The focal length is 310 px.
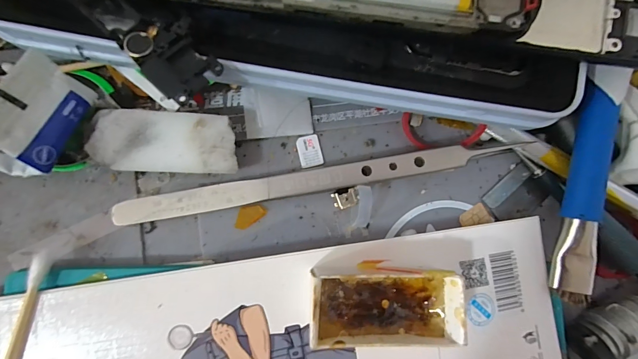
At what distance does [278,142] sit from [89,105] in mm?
63

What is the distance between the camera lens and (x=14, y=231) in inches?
4.14

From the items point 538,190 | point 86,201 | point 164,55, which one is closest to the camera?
point 164,55

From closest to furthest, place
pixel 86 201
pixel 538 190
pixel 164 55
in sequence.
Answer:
1. pixel 164 55
2. pixel 86 201
3. pixel 538 190

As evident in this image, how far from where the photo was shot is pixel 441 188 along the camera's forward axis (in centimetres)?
12.7

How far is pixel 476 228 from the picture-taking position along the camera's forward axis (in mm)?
117

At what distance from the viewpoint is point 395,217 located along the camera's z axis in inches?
4.87

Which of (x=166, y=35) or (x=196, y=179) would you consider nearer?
(x=166, y=35)

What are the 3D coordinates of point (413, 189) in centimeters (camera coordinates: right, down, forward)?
(3.9, 0.4, 12.5)

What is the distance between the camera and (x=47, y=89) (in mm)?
88

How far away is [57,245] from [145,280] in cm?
3.3

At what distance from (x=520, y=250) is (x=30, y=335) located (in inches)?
6.71

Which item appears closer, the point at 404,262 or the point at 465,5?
the point at 465,5

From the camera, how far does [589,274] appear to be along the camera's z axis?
0.112 m

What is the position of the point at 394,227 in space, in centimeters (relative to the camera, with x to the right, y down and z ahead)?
(3.0, 1.9, 12.3)

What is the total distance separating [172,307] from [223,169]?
0.048 meters

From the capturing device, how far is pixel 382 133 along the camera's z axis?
12.8cm

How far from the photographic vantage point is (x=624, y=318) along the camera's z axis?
0.377 feet

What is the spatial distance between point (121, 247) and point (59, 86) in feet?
0.182

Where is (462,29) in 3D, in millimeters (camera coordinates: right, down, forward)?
(42, -43, 89)

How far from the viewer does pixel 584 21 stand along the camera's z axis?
0.100 metres

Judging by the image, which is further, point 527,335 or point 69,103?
point 527,335
